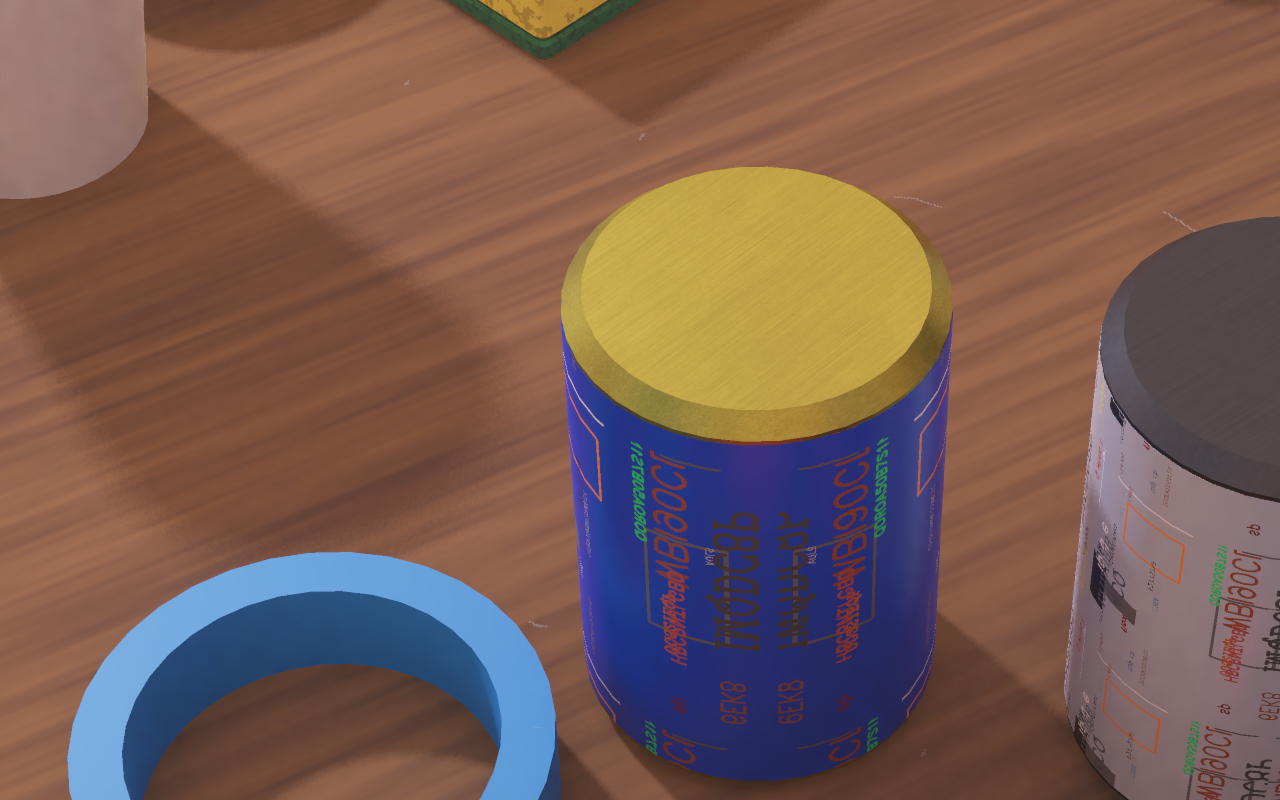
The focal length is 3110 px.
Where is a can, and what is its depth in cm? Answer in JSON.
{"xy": [758, 468], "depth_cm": 56.6}
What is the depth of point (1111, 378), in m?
0.568
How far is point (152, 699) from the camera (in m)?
0.638
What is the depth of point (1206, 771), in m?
0.607
